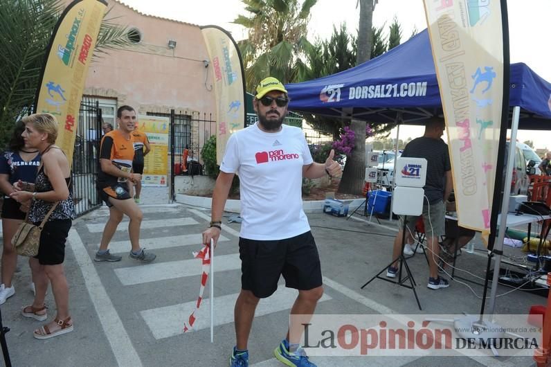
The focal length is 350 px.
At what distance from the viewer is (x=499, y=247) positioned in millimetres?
3043

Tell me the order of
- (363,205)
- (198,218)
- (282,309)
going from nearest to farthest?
(282,309), (198,218), (363,205)

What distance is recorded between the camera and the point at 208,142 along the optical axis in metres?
8.98

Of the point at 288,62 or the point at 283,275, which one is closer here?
the point at 283,275

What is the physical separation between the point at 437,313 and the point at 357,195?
22.3 ft

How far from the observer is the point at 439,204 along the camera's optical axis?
13.4ft

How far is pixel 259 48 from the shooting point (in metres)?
13.6

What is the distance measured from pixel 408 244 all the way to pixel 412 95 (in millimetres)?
2446

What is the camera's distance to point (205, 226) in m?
6.57

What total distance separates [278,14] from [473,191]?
11.8 metres

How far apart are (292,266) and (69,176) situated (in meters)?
1.96

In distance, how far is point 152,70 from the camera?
43.7 ft

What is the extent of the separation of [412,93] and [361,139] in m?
5.93

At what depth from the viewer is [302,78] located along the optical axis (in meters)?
13.9

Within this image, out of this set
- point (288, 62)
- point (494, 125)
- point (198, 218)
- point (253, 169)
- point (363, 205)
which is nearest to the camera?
point (253, 169)

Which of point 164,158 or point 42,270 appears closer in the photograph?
point 42,270

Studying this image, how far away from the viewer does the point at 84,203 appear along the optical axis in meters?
7.48

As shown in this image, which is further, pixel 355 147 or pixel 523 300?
pixel 355 147

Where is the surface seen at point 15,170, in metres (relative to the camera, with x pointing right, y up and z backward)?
(-2.26, 0.11, -3.06)

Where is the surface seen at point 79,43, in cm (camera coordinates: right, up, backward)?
(-220, 157, -396)

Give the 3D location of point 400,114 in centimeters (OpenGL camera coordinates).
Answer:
(253, 139, -712)

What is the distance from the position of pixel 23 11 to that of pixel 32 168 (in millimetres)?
1747

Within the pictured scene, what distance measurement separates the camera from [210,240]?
237 centimetres
